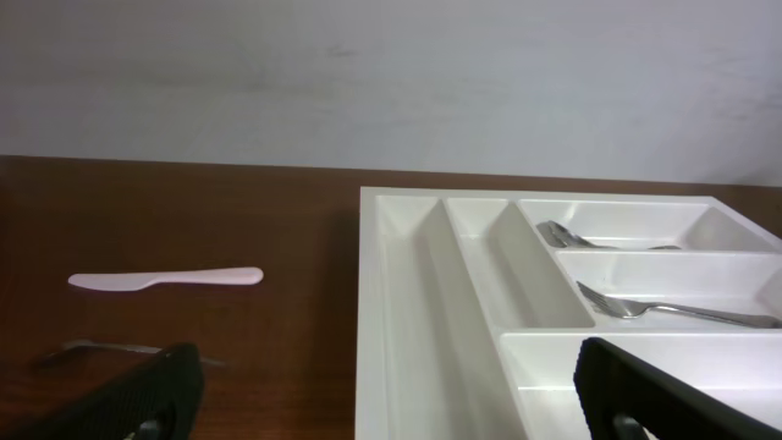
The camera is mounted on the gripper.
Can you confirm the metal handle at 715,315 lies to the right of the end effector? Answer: Yes
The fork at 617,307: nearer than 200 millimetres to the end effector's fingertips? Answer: No
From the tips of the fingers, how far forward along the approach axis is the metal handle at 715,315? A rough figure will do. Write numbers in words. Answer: Two hundred twenty-two millimetres
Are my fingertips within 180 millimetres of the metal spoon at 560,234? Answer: No
